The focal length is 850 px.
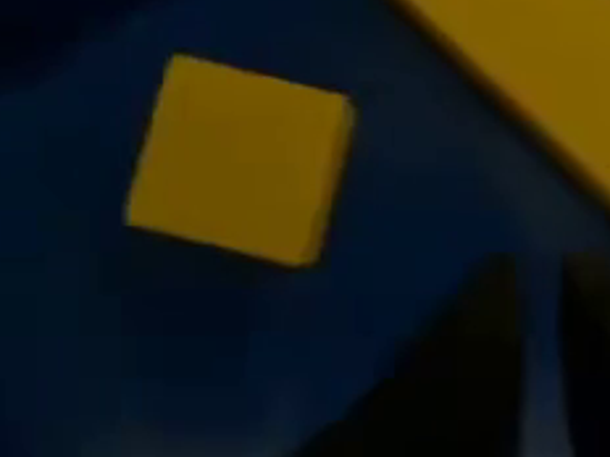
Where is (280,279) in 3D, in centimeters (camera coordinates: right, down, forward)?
(-0.4, 0.9, 15.8)

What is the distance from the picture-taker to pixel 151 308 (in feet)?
0.524

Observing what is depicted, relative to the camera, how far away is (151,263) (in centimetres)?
16.1

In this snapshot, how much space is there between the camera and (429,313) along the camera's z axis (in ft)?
0.505

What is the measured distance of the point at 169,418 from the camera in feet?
0.517

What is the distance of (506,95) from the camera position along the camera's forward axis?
143 millimetres

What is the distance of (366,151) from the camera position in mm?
157

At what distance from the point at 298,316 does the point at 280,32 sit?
0.172ft

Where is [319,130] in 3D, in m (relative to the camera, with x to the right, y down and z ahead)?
(0.003, -0.015, 0.132)

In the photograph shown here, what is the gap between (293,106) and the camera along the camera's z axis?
0.132 m

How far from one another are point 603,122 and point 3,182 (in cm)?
10.7

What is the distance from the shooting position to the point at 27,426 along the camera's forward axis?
0.525 feet

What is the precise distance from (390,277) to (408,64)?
0.130ft

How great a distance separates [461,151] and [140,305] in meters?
0.063

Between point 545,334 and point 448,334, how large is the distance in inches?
3.13

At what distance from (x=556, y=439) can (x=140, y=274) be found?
0.080 meters

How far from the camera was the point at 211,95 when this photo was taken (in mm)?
134

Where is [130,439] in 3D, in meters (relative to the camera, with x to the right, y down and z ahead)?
(-0.029, 0.036, 0.158)
